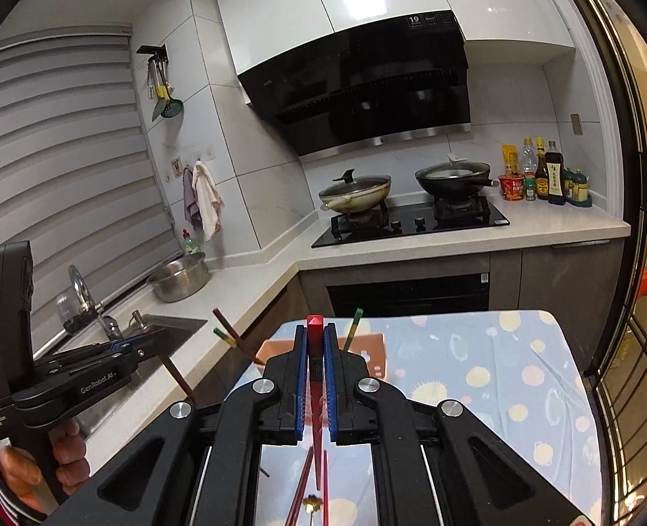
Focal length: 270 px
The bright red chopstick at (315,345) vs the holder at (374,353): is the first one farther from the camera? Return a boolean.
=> false
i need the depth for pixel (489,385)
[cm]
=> 35.2cm
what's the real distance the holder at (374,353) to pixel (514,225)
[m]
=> 0.729m
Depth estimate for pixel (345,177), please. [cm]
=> 106.2cm
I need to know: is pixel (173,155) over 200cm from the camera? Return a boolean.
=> false
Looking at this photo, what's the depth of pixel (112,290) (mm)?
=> 828mm
